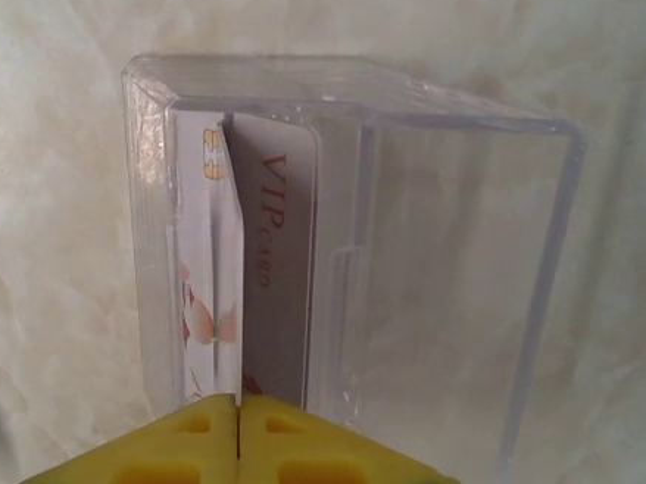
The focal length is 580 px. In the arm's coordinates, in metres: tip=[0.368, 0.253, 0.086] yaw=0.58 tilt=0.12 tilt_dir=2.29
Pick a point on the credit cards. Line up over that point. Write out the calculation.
Credit cards: at (281, 275)
Spot straight below the gripper: (242, 316)
Gap right in the image ≈ 0.009 m
Gap up in the image ≈ 0.010 m
Image right, in the arm's axes = (cos(yaw), sin(yaw)) = (cos(0.58), sin(0.58)) = (0.836, 0.548)
Image up, in the arm's axes = (-sin(yaw), cos(yaw)) = (-0.548, 0.836)
Move = gap right · image right + gap up · image up = 0.009 · (0.836, 0.548) + 0.010 · (-0.548, 0.836) = (0.002, 0.013) m
New position = tip + move = (0.368, 0.253) + (0.002, 0.013) = (0.370, 0.266) m
Length of the move = √(0.002² + 0.013²) = 0.013 m
Lined up already (within 0.02 m)? 0.013 < 0.02, so yes
